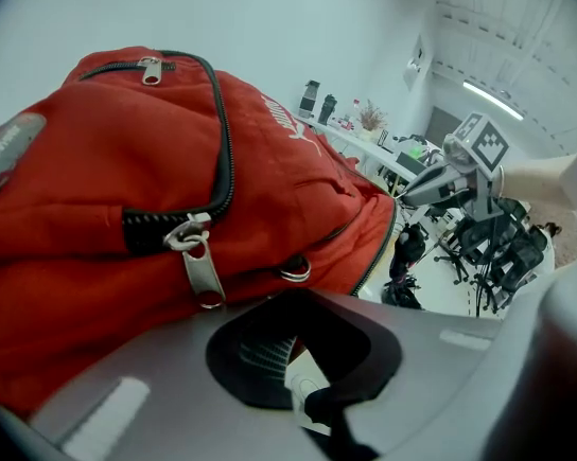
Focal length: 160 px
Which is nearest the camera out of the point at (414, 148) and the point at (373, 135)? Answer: That's the point at (373, 135).
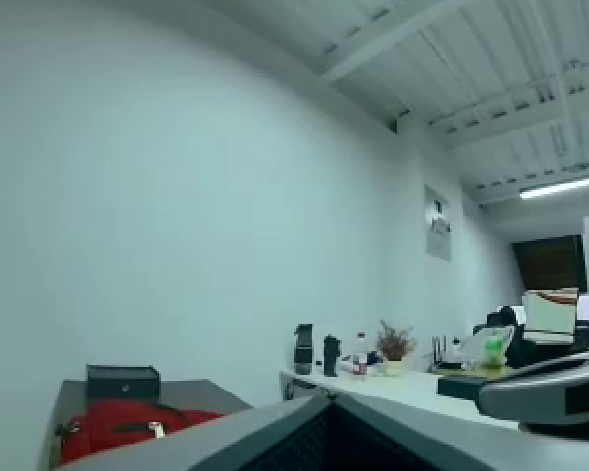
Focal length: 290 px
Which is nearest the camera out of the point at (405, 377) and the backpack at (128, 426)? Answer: That's the backpack at (128, 426).
